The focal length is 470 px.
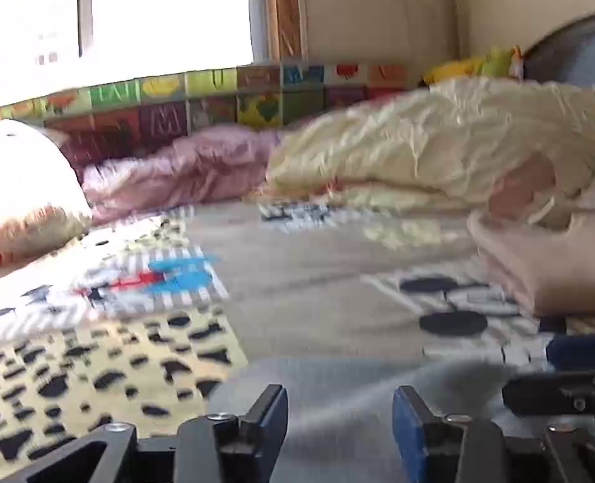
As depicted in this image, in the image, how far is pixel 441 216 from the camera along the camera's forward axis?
83.1 cm

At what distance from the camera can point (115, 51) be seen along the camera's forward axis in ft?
5.17

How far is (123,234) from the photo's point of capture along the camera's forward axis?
976mm

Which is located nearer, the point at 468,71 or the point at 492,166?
the point at 492,166

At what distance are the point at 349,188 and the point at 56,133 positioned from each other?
1.01 metres

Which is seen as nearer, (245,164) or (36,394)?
(36,394)

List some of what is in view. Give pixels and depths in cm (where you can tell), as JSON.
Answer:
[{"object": "grey garment", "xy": [340, 420]}, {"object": "cream quilt", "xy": [435, 149], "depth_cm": 90.0}, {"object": "folded beige-pink garment", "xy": [592, 268], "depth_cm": 43.3}, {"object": "cartoon-print bed blanket", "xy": [327, 287], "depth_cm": 55.4}]

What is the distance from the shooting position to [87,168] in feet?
4.20

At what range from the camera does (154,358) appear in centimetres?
41.7

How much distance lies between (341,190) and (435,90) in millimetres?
355

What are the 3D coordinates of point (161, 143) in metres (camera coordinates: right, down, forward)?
(-0.490, -0.357, 1.618)

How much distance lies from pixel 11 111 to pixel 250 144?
2.923 ft

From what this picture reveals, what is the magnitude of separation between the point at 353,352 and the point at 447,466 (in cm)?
31.4

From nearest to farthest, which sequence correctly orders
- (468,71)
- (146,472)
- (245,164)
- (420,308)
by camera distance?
(146,472) → (420,308) → (245,164) → (468,71)

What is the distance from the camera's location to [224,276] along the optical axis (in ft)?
2.07

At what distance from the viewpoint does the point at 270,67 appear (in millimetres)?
1632

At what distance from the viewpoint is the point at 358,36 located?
5.708 ft

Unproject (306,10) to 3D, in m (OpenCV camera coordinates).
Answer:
(0.017, -0.896, 1.663)
